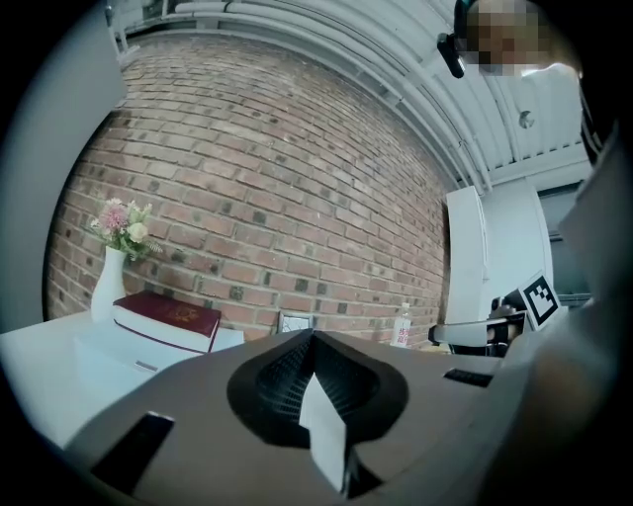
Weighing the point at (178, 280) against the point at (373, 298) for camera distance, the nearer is the point at (178, 280).
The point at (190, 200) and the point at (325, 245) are 46.3 cm apart.
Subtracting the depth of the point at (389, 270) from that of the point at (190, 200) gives -31.5 cm.
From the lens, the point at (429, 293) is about 84.4 cm away.
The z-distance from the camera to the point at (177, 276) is 32.5 cm.
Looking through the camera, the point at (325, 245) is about 53.2 cm away.
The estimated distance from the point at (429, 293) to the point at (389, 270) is 48.9 cm.
